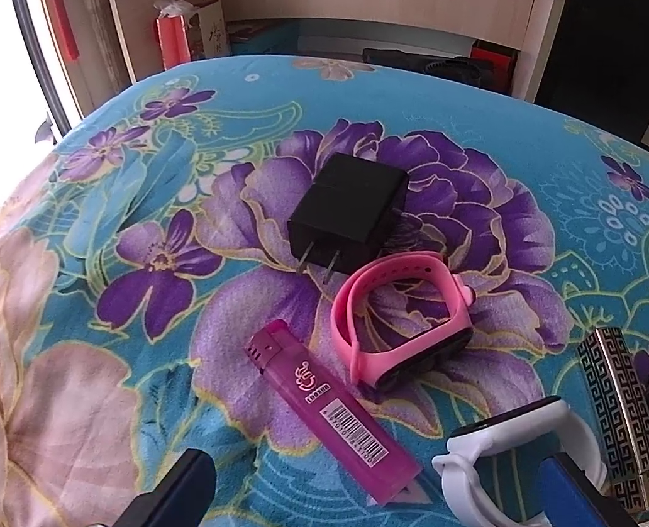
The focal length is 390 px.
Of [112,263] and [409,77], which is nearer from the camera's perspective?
[112,263]

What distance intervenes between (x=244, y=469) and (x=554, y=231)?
0.194 meters

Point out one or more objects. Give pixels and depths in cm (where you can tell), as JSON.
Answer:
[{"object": "magenta lighter", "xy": [332, 412], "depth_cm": 12.4}, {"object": "floral blanket", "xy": [52, 337], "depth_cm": 15.6}, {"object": "gold-patterned lighter", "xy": [621, 412], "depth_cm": 10.7}, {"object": "white watch band", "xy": [505, 475]}, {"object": "black charger", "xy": [348, 211], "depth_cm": 16.6}, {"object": "pink watch band", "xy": [404, 324]}]

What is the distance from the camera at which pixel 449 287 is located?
0.154 meters

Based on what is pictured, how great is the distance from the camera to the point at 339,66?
32.8 centimetres

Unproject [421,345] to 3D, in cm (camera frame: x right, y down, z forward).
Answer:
(3.4, 2.9, 13.1)

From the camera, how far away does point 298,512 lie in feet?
0.358

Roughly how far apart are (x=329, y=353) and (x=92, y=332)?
114 mm

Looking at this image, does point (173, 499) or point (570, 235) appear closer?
point (173, 499)

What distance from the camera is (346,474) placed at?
118mm

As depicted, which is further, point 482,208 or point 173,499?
point 482,208

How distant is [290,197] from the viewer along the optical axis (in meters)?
0.210

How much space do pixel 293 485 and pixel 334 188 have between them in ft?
0.410

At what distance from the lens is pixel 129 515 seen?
68mm

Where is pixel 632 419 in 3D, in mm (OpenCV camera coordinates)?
(118, 54, 104)

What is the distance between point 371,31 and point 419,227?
4.872 ft

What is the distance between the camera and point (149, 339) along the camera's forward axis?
0.512 feet

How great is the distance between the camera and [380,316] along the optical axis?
0.160m
